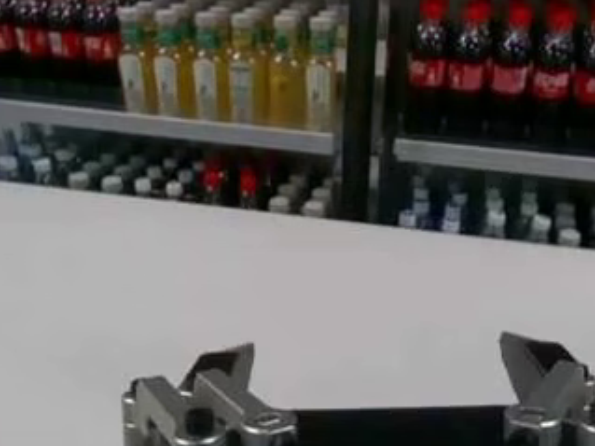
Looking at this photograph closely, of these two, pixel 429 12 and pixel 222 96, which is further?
pixel 222 96

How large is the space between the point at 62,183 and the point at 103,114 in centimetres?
22.7

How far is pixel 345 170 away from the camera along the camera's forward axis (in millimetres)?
1045

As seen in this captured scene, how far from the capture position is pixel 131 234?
0.607 metres

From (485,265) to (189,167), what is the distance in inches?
37.59

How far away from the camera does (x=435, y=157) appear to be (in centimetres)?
106.7

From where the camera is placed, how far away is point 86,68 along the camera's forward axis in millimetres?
1222

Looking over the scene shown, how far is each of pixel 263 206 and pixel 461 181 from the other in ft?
1.370

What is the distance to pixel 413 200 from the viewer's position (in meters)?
1.244

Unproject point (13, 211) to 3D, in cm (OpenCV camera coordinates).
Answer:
(-28.0, -1.1, 65.0)

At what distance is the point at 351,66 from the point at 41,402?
2.349 feet

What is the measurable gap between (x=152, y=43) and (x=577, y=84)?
0.777 m

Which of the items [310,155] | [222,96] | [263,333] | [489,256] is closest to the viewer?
[263,333]

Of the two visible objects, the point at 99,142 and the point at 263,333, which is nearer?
the point at 263,333

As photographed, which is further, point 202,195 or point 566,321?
point 202,195

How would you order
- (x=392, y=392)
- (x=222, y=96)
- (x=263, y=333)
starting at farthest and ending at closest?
(x=222, y=96)
(x=263, y=333)
(x=392, y=392)

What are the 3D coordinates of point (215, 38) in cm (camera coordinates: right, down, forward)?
(-14.6, -33.6, 114.5)

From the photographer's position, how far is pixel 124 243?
591mm

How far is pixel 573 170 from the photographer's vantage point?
1009mm

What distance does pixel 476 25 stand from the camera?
3.319ft

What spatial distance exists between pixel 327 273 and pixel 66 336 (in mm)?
209

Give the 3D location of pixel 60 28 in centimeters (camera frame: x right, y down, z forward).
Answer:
(-43.8, -36.2, 120.2)

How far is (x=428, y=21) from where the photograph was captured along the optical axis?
1.011 metres
